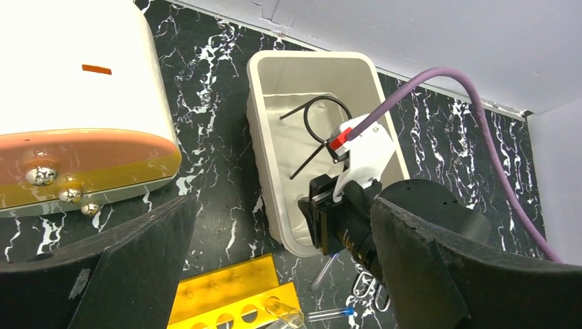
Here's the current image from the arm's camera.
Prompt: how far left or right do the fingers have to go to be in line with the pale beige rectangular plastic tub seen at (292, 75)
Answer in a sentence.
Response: With respect to the gripper tips, the lateral displacement of the pale beige rectangular plastic tub seen at (292, 75) is 12 mm right.

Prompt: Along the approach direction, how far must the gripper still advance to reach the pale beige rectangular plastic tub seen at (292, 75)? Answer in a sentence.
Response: Along the tool axis, the pale beige rectangular plastic tub seen at (292, 75) sits beyond the tool tip by 343 mm.

